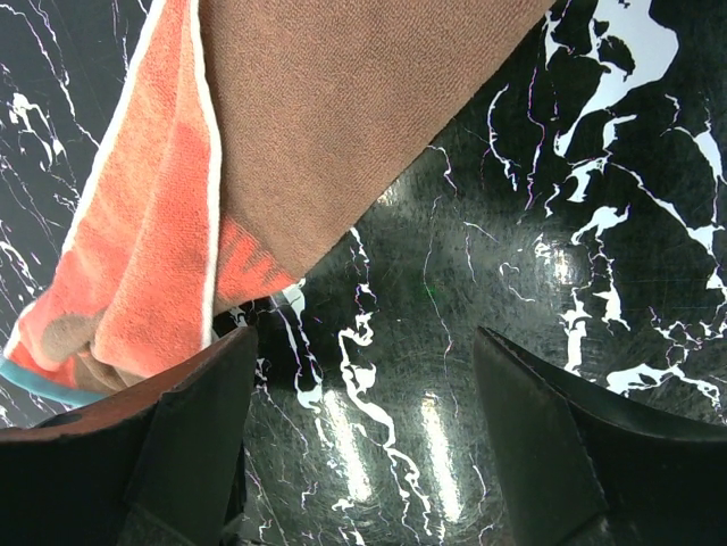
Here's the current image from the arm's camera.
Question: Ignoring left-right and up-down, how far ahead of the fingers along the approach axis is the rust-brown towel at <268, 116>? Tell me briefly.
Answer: 106mm ahead.

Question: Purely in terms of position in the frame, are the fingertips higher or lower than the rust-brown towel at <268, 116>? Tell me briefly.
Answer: The fingertips are lower in the frame.

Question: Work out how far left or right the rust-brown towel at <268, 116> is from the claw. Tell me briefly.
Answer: 43mm left.

